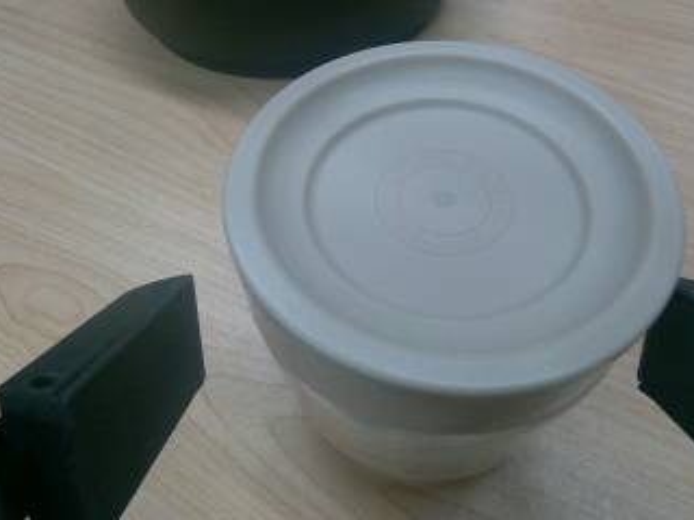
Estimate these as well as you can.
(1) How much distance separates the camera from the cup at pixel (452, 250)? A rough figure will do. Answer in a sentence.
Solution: The camera is 81 mm from the cup at pixel (452, 250).
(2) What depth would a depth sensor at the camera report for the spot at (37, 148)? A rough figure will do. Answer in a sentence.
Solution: It's about 224 mm away.
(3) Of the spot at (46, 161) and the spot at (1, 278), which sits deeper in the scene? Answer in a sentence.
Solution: The more distant is the spot at (46, 161).
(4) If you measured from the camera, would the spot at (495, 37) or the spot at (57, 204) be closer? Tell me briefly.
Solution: The spot at (57, 204), by the look of it.
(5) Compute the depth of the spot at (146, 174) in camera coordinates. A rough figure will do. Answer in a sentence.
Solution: I'd say 210 mm.
